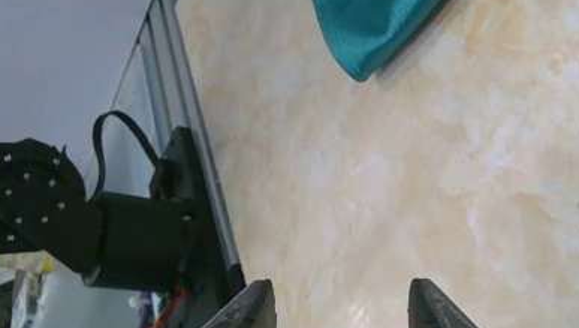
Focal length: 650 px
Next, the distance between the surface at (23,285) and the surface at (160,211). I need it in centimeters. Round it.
~61 centimetres

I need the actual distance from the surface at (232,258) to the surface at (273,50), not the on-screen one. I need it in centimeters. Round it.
~13 centimetres

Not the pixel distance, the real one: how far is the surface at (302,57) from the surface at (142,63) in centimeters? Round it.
~32 centimetres

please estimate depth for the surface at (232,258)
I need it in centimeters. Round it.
~40 centimetres

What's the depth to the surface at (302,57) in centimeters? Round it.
~37 centimetres

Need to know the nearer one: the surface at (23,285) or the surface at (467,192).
the surface at (467,192)

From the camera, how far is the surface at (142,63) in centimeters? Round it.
~65 centimetres

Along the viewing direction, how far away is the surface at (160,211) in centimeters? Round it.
~43 centimetres

